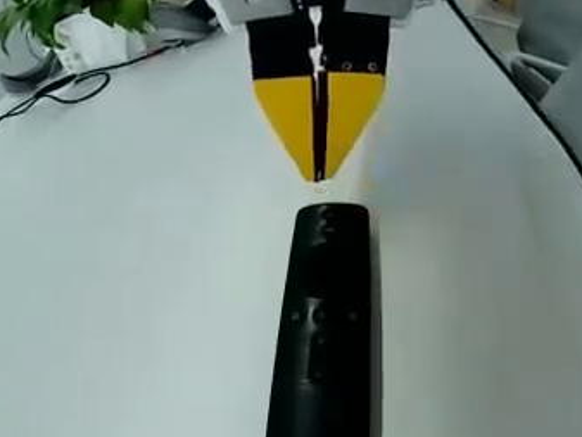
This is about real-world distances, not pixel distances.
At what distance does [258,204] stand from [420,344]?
125mm

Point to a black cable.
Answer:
[57,94]

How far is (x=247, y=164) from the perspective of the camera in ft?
0.830

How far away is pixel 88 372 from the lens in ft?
0.515

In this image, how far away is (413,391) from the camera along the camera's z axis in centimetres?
13.1

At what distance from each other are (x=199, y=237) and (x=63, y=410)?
4.95 inches

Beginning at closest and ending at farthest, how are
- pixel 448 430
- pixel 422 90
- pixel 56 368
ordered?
pixel 448 430 → pixel 56 368 → pixel 422 90

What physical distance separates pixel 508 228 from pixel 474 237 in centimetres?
2.5

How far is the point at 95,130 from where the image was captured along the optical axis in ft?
1.169

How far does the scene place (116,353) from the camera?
6.42 inches

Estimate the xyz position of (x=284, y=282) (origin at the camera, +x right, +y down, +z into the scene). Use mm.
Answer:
(-3, 32, 179)

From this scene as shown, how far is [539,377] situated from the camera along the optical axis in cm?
12.2

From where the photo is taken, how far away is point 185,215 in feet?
0.744

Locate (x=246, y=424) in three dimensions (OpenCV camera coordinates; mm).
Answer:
(-20, 83, 132)

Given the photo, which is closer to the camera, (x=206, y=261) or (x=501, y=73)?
(x=206, y=261)

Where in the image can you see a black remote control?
[318,363]

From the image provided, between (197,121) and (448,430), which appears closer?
(448,430)

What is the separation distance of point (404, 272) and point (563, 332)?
0.290 ft

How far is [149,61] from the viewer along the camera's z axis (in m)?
0.503

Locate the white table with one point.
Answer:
(73, 349)
